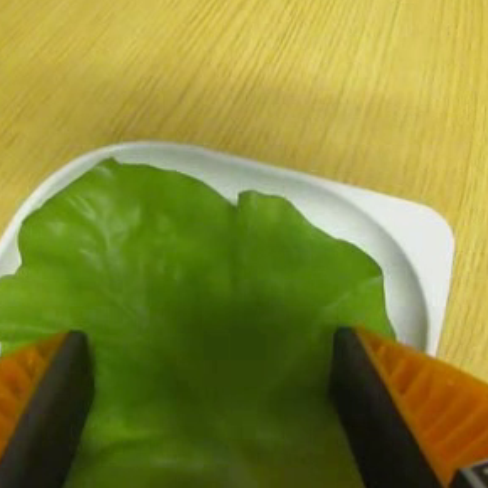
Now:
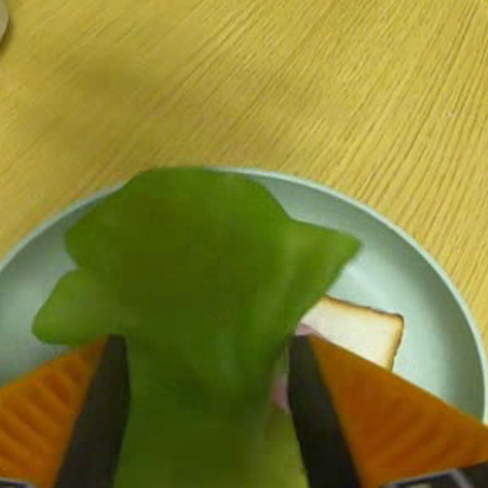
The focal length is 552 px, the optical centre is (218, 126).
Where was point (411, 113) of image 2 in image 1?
out of view
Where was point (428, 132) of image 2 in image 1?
out of view
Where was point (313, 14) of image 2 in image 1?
out of view
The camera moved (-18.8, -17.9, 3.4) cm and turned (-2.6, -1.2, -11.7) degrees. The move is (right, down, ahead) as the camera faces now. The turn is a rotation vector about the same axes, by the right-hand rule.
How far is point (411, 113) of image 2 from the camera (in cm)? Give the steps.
Same point in image 1: out of view, so can't triangulate
Depth ~ 28.9 cm
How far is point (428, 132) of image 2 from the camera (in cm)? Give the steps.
Same point in image 1: out of view, so can't triangulate
Depth ~ 28.3 cm
